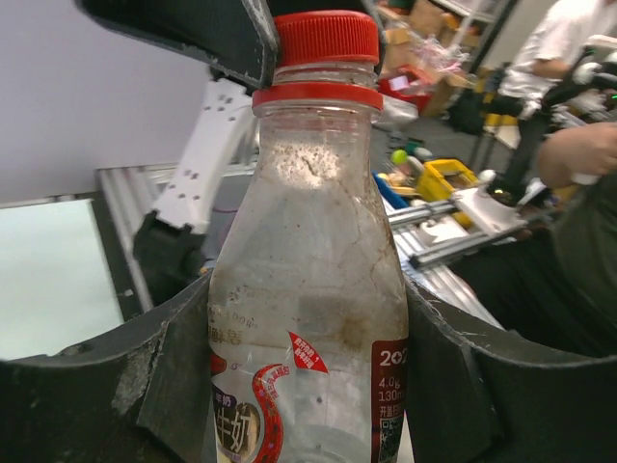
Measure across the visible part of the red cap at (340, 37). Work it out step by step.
Real span: about 2.8 cm
Opposite edges: (281, 39), (378, 36)
Span in pixels = sqrt((378 - 281)^2 + (39 - 36)^2) = 97 px
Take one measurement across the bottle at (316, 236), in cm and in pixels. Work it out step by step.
Real span: about 5.1 cm
Opposite edges: (228, 236), (391, 236)
Span in pixels = 391 - 228 = 163 px
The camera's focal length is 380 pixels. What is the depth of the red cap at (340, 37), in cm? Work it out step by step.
Depth = focal length * real span / span in pixels = 380 * 2.8 / 97 = 11.0 cm
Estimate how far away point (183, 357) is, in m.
0.097
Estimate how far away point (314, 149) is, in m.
0.110
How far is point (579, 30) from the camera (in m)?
1.965
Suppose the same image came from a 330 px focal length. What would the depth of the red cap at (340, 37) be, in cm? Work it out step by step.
Depth = focal length * real span / span in pixels = 330 * 2.8 / 97 = 9.5 cm
